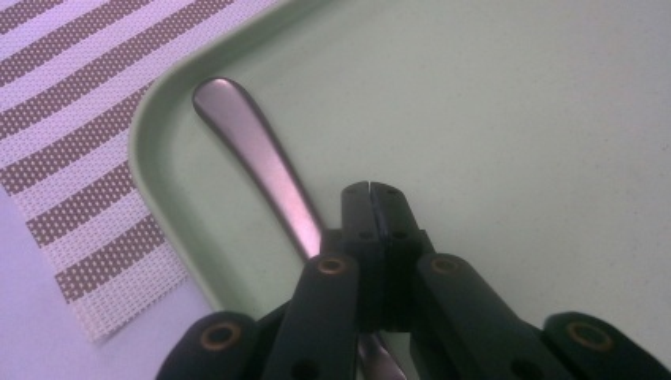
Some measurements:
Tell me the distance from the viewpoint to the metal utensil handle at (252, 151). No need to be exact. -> 5in
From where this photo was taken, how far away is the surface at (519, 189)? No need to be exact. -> 5in
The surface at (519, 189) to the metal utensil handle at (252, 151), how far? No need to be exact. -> 4in
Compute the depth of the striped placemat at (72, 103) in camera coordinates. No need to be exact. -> 5in
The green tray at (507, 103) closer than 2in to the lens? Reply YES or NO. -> NO
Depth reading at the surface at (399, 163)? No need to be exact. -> 5in
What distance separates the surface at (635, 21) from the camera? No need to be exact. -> 5in
